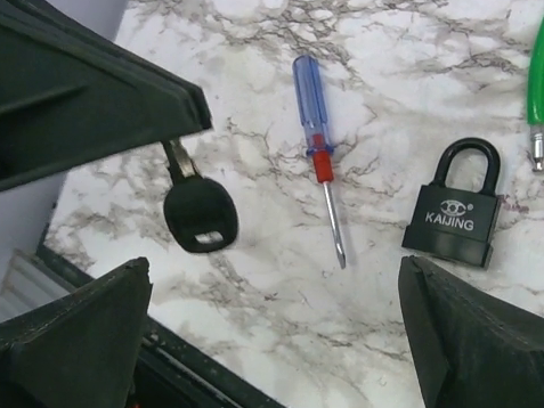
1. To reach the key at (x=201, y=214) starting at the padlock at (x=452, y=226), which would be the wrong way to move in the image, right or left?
Right
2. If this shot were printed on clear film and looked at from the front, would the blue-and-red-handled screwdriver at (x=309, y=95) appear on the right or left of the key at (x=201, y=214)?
Right
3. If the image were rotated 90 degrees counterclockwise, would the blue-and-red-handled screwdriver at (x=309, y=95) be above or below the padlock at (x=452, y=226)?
Below
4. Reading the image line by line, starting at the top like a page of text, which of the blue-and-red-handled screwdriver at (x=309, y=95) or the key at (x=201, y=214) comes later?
The key
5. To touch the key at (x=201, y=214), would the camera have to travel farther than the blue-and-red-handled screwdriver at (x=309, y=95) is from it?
No
